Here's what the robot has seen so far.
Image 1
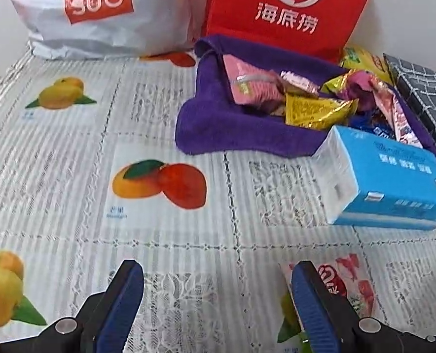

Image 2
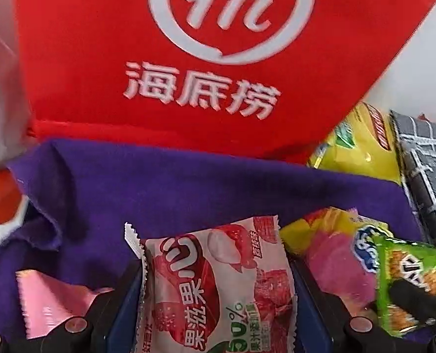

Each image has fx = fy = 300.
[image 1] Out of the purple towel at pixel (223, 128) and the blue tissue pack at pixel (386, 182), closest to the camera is the blue tissue pack.
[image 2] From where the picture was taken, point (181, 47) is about 15.6 cm away.
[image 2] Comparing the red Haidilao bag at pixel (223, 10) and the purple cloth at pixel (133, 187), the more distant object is the purple cloth.
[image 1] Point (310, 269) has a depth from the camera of 10.7 cm.
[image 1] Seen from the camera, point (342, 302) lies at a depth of 8.5 cm.
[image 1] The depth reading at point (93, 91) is 33.5 cm.
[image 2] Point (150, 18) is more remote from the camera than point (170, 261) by 3.2 cm.
